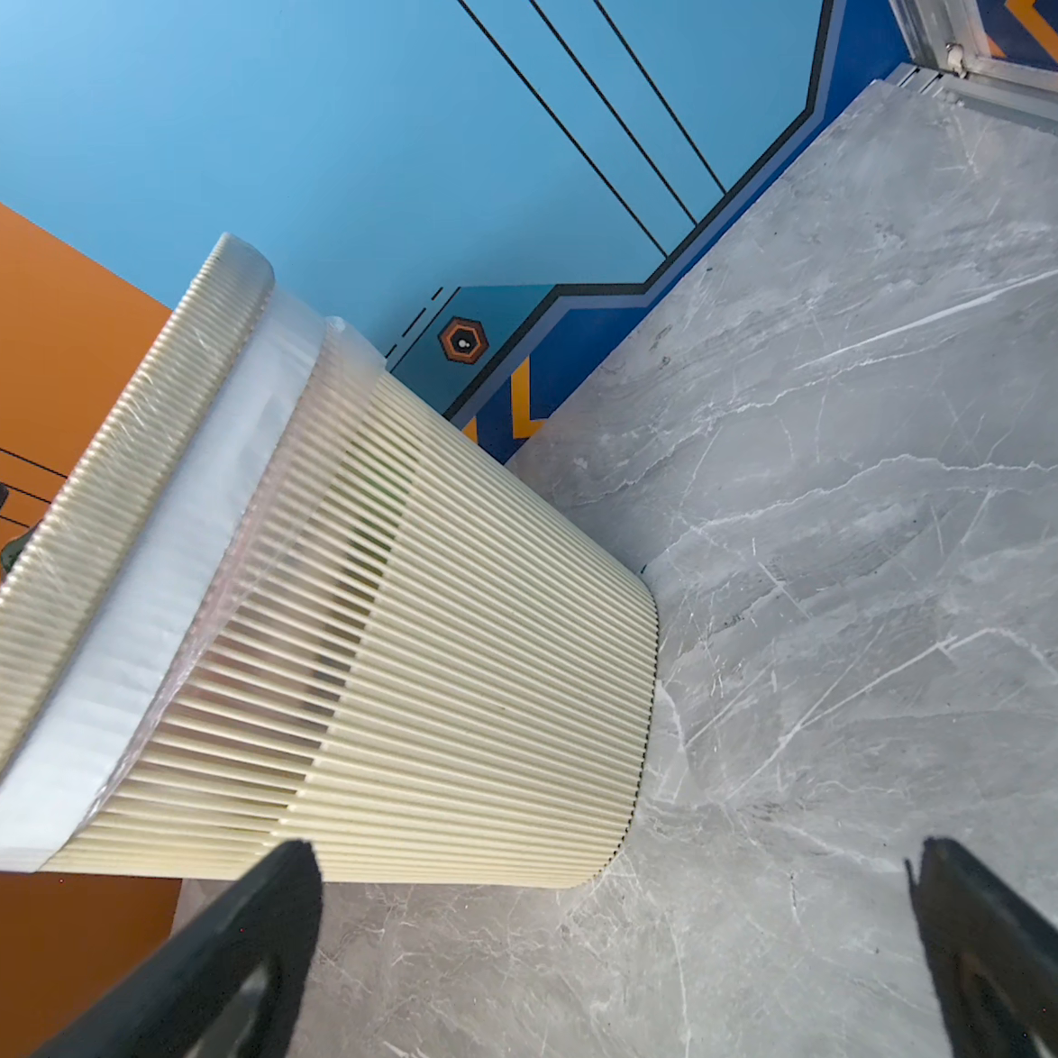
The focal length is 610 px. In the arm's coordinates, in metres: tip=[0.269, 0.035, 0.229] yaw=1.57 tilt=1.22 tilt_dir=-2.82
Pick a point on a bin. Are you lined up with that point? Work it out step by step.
Bin: pixel (427, 703)
Where the gripper would land if it went straight down: (992, 937)
Gap right in the picture ≈ -0.155 m
Gap up in the picture ≈ 0.081 m
Picture right, in the arm's axes = (cos(yaw), sin(yaw)) = (cos(1.57), sin(1.57)) = (0.001, 1.000)
Picture up, in the arm's axes = (-sin(yaw), cos(yaw)) = (-1.000, 0.001)
Move = gap right × picture right + gap up × picture up = -0.155 × (0.001, 1.000) + 0.081 × (-1.000, 0.001) = (-0.081, -0.155) m
New position = tip + move = (0.269, 0.035) + (-0.081, -0.155) = (0.188, -0.120) m
Distance to move = √((-0.081)² + (-0.155)²) = 0.175 m
Lined up (within 0.02 m)? 0.175 ≥ 0.02, so no
